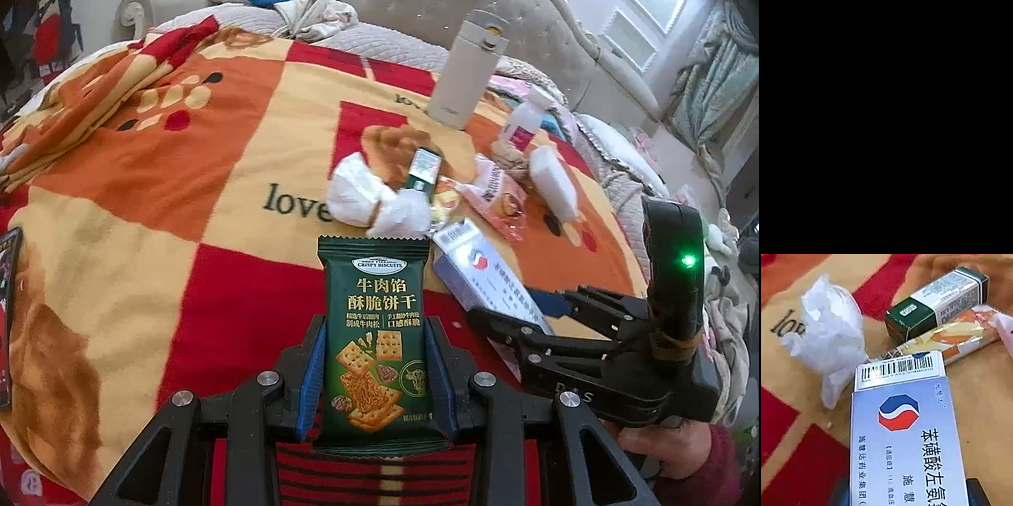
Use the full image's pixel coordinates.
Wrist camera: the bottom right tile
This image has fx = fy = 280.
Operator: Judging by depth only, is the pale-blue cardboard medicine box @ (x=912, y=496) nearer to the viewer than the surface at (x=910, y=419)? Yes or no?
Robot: Yes
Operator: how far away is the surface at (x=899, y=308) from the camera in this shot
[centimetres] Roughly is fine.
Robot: The distance between the lens and the surface at (x=899, y=308) is 17 centimetres.
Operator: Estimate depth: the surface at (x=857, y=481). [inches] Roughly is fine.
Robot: From where the picture was taken, the surface at (x=857, y=481) is about 4 inches away.
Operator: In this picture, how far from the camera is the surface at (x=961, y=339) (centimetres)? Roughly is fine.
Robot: The surface at (x=961, y=339) lies at roughly 16 centimetres from the camera.
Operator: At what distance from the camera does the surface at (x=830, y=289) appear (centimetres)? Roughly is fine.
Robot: The surface at (x=830, y=289) is at a depth of 17 centimetres.
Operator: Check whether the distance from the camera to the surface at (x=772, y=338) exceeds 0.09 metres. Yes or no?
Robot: Yes
